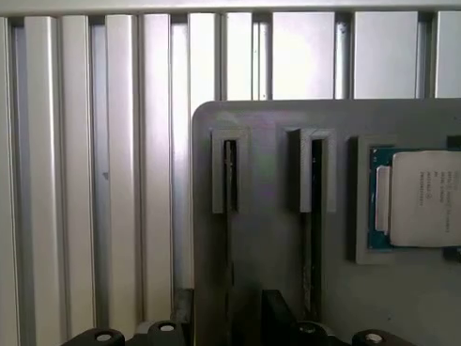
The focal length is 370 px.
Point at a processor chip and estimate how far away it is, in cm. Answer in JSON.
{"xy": [435, 183], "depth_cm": 15.9}
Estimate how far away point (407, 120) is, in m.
0.17
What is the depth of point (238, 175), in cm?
15.3
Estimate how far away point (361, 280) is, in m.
0.18
